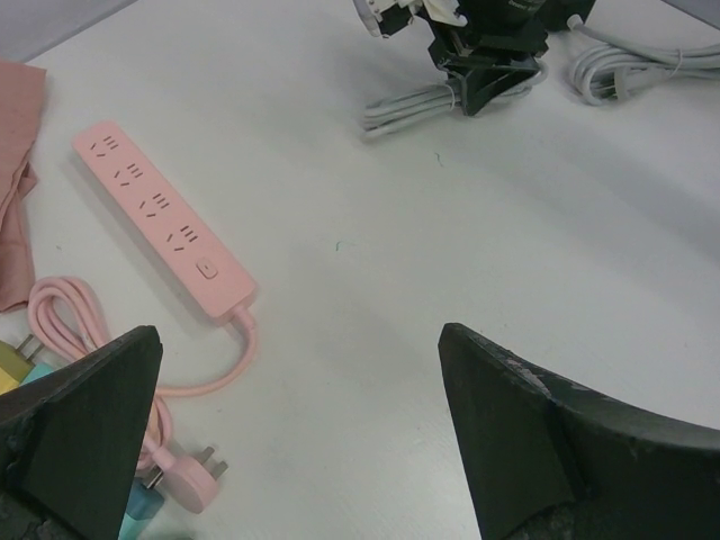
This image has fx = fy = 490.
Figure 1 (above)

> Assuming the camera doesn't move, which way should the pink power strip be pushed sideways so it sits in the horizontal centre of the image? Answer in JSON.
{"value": "right"}
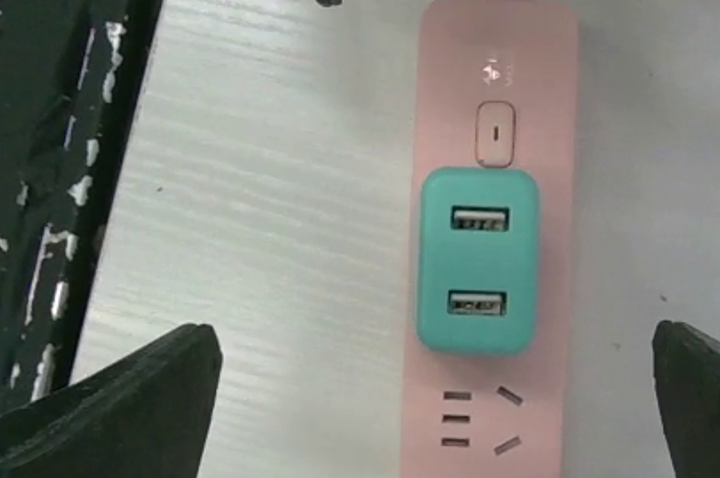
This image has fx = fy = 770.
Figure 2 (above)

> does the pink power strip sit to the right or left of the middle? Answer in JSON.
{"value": "right"}
